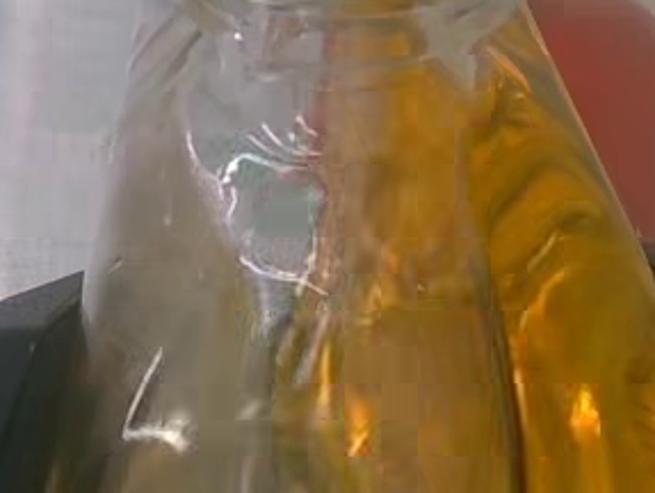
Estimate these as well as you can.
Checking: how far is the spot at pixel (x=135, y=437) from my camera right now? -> Estimated at 2.7 inches.
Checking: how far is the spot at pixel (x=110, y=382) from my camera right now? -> Estimated at 2.8 inches.
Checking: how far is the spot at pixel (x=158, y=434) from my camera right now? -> Estimated at 2.7 inches.
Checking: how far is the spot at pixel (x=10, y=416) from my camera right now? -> Estimated at 2.7 inches.
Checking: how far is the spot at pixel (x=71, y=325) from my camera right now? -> Estimated at 3.1 inches.
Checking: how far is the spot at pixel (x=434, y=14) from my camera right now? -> Estimated at 3.3 inches.
